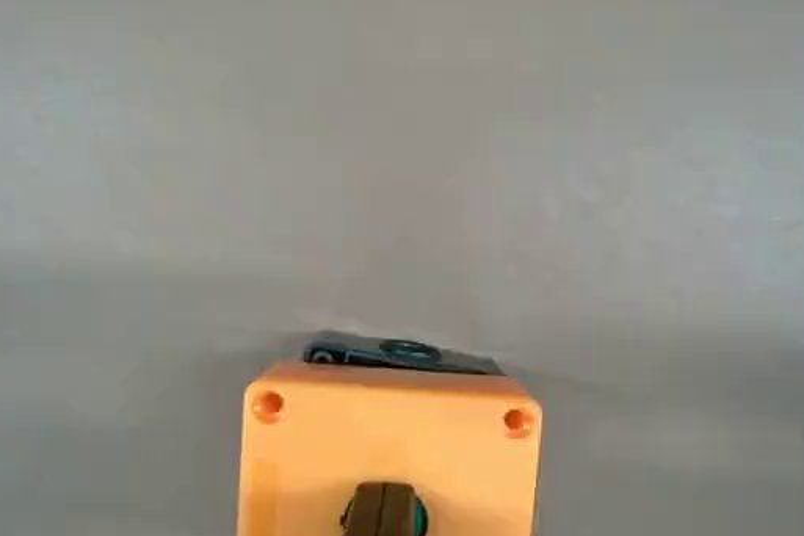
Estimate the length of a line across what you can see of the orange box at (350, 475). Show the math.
Physical span ≈ 7.8 cm
Opposite edges: (242, 469), (534, 486)
Span in pixels = √((534 - 242)² + (486 - 469)²) = 292 px
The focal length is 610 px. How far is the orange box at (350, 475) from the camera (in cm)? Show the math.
Distance = focal length · physical span / span in pixels = 610 · 7.8 / 292 = 16.3 cm
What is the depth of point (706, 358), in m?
0.238
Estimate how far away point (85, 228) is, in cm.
22.3
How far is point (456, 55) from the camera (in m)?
0.221
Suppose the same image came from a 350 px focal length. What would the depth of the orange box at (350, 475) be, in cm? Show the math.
Distance = focal length · physical span / span in pixels = 350 · 7.8 / 292 = 9.3 cm
